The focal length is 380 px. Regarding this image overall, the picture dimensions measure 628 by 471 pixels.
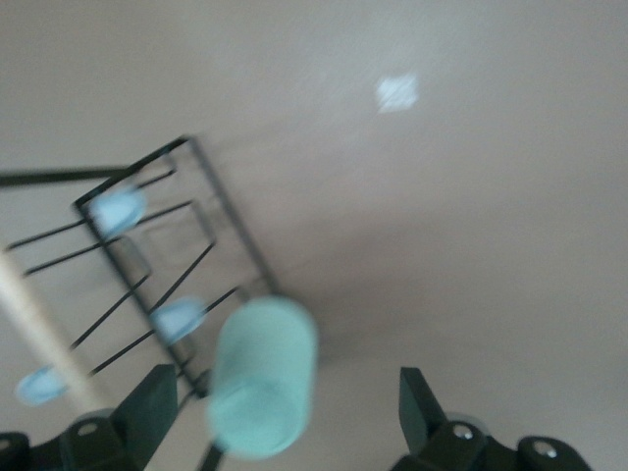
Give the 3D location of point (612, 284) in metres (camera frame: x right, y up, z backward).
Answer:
(0.261, -0.042, -0.332)

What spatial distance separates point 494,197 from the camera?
0.326m

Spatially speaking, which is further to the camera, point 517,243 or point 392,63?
point 517,243

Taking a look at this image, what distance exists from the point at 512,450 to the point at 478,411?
12.10 inches

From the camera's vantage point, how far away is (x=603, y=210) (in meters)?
0.320

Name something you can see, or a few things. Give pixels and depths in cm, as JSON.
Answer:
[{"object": "sage green cup", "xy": [262, 391], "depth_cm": 23.1}]

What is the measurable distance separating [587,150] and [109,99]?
1.354 feet

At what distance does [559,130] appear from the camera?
12.19 inches

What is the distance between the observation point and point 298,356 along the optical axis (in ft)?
0.859

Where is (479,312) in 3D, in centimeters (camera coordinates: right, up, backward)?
(15.0, -7.0, -34.9)

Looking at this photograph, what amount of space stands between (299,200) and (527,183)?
0.196 m

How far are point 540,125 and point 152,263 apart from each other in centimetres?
36.7

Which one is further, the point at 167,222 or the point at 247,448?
the point at 167,222

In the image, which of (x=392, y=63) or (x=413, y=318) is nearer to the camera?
(x=392, y=63)

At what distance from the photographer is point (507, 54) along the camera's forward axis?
301mm

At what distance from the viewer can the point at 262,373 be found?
0.773 ft

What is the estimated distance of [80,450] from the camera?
97 mm

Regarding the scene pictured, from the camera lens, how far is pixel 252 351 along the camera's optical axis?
25.3 centimetres
